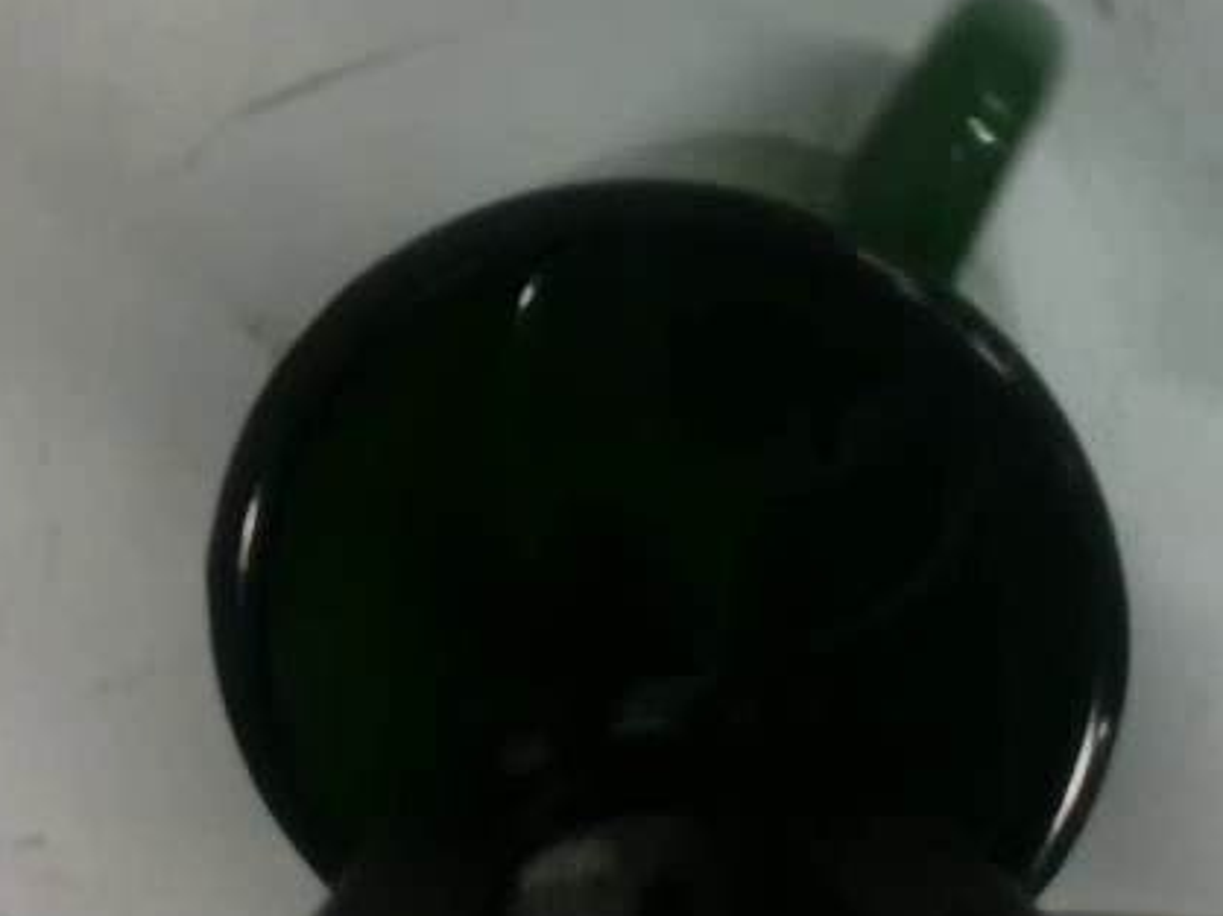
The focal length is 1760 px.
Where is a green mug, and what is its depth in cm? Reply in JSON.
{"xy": [630, 460], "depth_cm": 22.1}
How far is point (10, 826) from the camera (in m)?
0.281
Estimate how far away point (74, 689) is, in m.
0.273
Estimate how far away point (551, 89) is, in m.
0.242
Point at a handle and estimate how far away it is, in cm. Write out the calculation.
Pixel: (943, 141)
Edge pixels: (894, 94), (1014, 155)
Apparent size = √((1014 − 894)² + (155 − 94)²) = 135 px
True size ≈ 1.7 cm
Distance from the camera = focal length × true size / apparent size = 1760 × 1.7 / 135 = 22.2 cm
